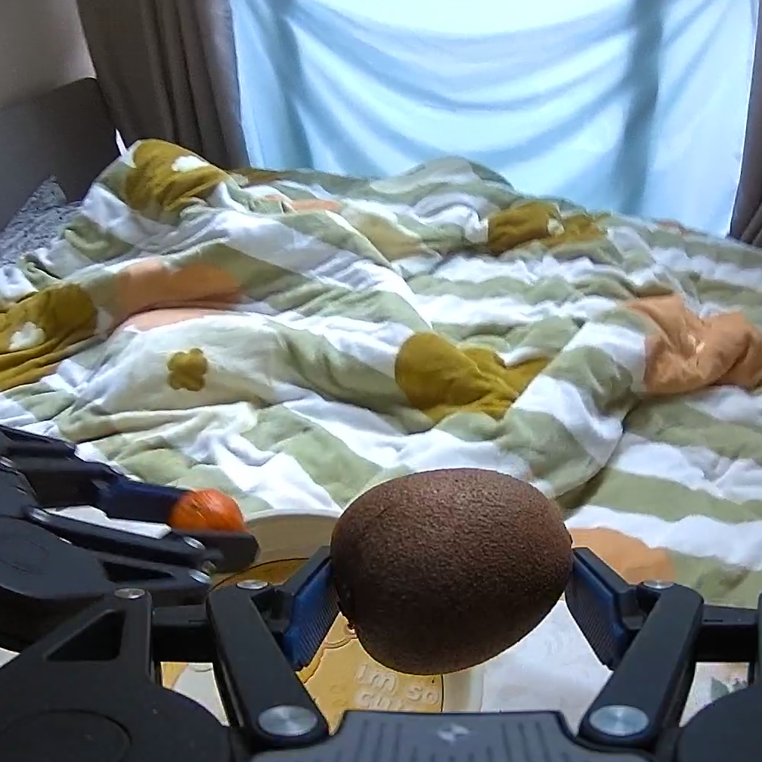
Work out how far the kiwi is from the camera's viewpoint. No need to be exact. -> 109 millimeters
How wide should I open the fingers to get around the kiwi? No need to be exact. -> 52 millimeters
